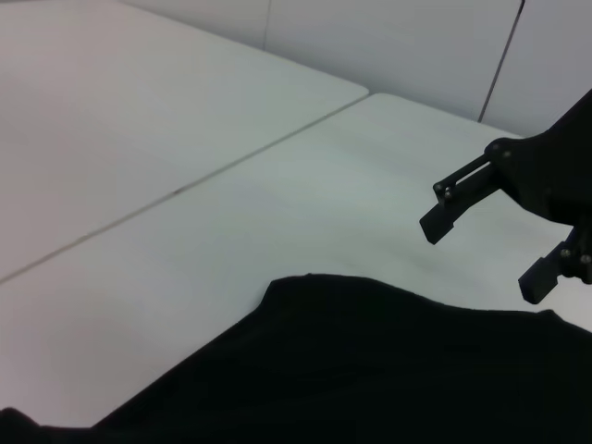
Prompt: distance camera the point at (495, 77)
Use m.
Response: 0.797 m

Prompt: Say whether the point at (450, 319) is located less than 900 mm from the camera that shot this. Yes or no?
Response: yes

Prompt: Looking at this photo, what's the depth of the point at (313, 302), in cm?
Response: 38.6 cm

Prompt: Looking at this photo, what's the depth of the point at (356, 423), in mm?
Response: 307 mm

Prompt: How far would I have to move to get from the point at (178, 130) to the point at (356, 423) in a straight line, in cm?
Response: 40.0 cm

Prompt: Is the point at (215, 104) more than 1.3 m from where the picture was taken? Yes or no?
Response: no

